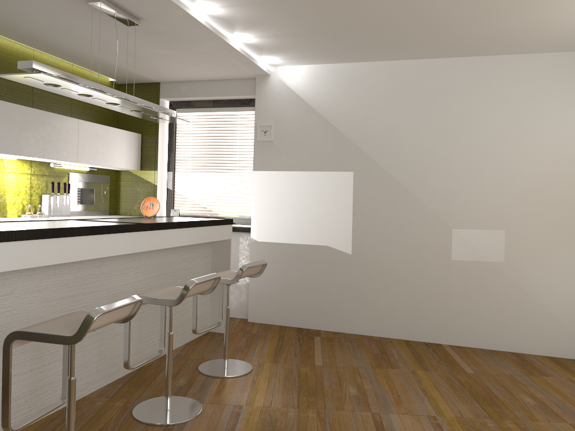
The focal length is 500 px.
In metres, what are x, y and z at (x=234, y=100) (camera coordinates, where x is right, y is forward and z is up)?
(-0.60, 5.72, 1.33)

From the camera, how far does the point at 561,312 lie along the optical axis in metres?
4.50

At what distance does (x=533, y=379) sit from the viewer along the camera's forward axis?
12.8 ft

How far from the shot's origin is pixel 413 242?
4.88m

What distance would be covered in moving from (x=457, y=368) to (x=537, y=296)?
1118mm

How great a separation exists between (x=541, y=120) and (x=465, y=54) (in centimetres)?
92

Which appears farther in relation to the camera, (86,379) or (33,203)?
(33,203)

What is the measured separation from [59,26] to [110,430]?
3.10m

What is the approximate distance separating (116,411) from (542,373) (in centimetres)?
328

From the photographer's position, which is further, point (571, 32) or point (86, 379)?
point (571, 32)

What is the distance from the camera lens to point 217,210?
5.86 meters

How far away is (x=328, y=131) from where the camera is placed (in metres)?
5.12

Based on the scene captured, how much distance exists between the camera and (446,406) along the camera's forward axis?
332 centimetres

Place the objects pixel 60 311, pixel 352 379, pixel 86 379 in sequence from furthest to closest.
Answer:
pixel 352 379, pixel 86 379, pixel 60 311

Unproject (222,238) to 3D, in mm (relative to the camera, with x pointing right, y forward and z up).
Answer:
(-612, 4701, -215)

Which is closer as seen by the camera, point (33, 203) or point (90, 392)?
point (90, 392)

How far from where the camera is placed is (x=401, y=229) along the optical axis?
491 cm

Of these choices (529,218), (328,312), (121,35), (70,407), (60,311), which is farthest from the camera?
(328,312)

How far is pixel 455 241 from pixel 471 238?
149mm

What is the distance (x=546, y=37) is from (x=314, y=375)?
332 cm

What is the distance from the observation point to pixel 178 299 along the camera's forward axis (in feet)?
9.26

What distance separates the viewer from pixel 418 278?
4.87 metres

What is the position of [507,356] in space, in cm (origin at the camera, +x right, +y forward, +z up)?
(199, 450, -127)
